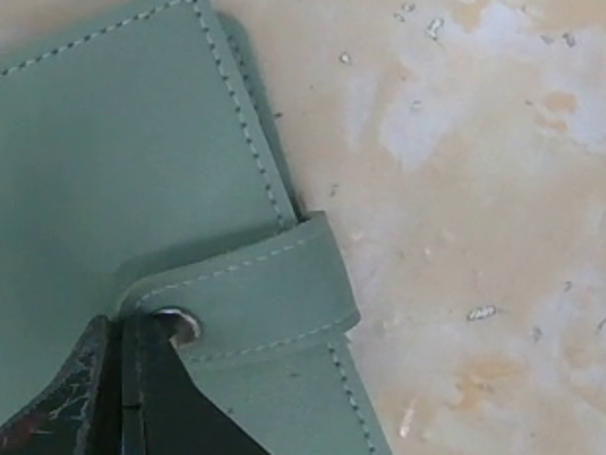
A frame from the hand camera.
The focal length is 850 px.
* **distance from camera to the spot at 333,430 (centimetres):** 17.4
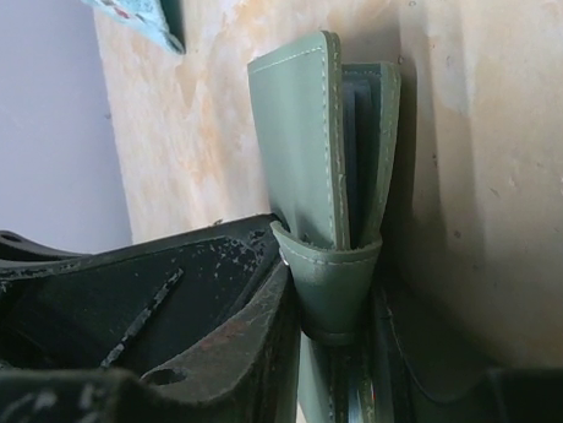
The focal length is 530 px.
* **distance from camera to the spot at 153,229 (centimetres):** 49.8
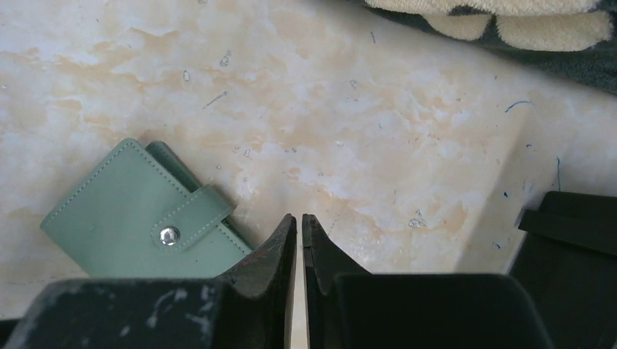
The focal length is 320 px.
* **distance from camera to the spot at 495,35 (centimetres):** 15.1
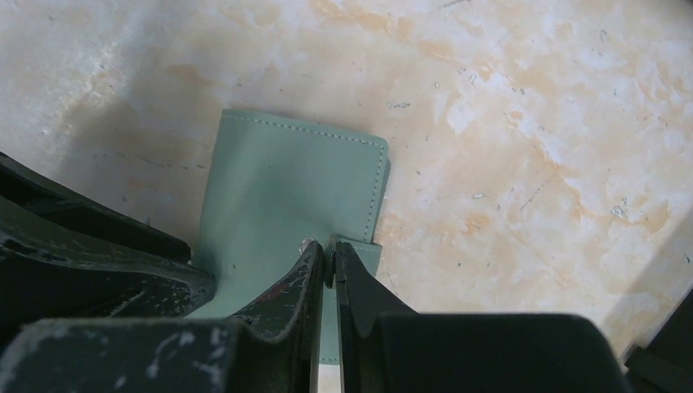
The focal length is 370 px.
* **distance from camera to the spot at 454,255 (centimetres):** 19.4
